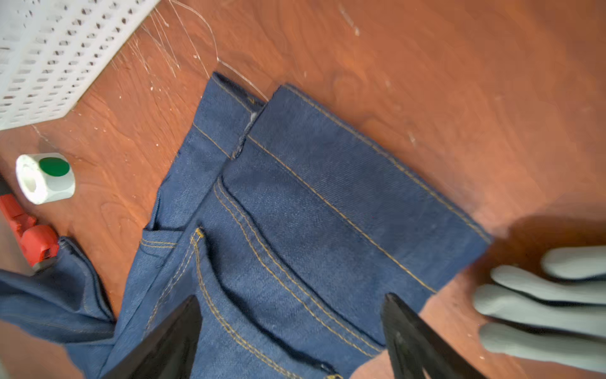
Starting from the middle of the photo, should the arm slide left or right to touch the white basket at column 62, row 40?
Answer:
Left.
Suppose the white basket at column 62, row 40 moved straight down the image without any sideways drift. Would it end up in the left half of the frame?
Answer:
Yes.
